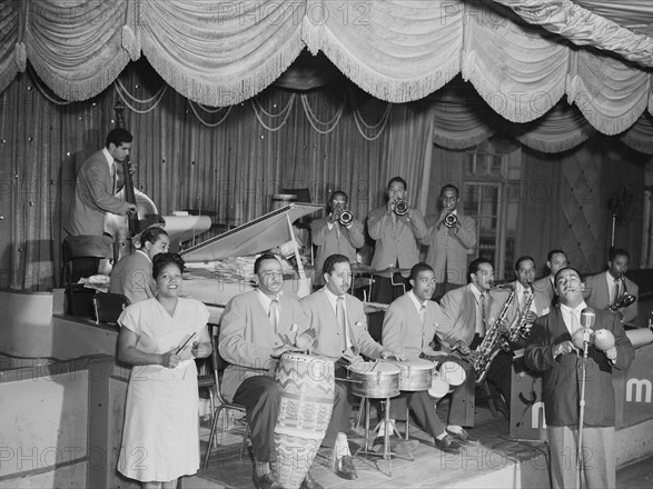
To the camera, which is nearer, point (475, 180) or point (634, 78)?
point (634, 78)

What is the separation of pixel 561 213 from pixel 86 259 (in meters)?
8.74

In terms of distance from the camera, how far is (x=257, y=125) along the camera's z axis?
11.2 meters

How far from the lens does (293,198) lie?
10719 millimetres

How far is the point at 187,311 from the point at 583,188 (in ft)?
34.8

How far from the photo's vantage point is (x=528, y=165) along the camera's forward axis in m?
14.5

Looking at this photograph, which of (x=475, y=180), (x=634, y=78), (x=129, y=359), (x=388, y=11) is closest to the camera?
(x=129, y=359)

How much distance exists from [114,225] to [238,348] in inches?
120

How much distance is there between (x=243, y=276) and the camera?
26.3 ft

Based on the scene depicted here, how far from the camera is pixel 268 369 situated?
243 inches

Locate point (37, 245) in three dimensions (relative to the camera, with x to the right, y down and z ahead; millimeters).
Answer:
(-2756, 5, 9650)

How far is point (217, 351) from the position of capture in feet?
22.3

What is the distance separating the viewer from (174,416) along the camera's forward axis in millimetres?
5731

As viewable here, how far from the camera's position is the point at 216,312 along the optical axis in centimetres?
733

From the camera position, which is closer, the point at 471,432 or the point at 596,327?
the point at 596,327

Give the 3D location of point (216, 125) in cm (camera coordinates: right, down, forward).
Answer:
(-118, -128, 1082)

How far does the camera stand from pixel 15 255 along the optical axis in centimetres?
955

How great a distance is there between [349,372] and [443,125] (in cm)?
679

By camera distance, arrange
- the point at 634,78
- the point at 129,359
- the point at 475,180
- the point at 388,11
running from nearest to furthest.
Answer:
the point at 129,359
the point at 388,11
the point at 634,78
the point at 475,180

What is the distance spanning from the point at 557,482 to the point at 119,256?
157 inches

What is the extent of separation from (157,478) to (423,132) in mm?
7364

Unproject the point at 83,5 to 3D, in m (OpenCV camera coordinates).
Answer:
(-1.71, -1.69, 7.12)

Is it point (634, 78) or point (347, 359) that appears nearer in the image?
point (347, 359)
